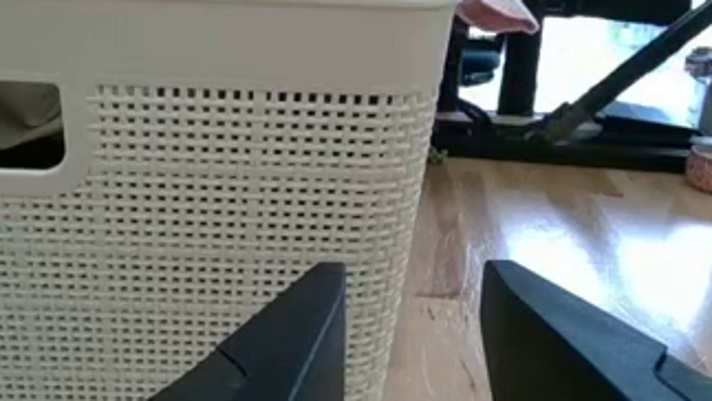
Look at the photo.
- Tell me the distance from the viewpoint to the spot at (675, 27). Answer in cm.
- 87cm.
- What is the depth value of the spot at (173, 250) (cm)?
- 22cm.
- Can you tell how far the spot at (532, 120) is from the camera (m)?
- 0.97m.
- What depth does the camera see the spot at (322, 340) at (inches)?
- 3in.
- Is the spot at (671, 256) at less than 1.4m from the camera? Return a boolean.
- True
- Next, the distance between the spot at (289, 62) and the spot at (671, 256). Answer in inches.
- 22in.
